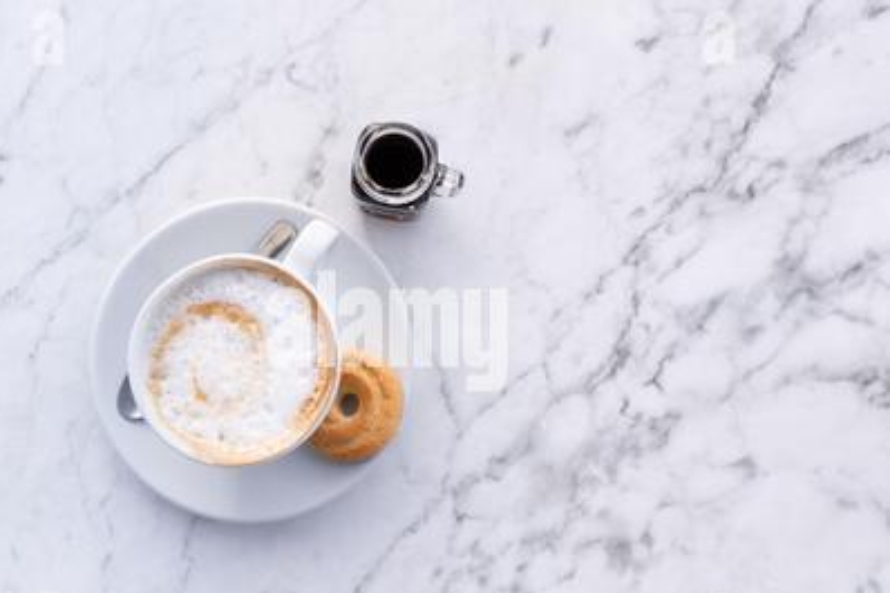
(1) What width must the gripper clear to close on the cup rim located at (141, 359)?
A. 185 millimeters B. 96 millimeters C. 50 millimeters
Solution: B. 96 millimeters
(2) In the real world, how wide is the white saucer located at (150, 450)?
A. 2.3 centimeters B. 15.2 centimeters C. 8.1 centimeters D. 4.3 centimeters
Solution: B. 15.2 centimeters
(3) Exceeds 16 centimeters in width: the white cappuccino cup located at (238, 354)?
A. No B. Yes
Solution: A. No
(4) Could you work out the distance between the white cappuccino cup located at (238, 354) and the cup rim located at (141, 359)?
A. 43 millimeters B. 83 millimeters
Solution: A. 43 millimeters
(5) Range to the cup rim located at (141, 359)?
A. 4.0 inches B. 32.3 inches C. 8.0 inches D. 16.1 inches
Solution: B. 32.3 inches
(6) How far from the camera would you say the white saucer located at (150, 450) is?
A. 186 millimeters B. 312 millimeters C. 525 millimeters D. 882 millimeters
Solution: D. 882 millimeters
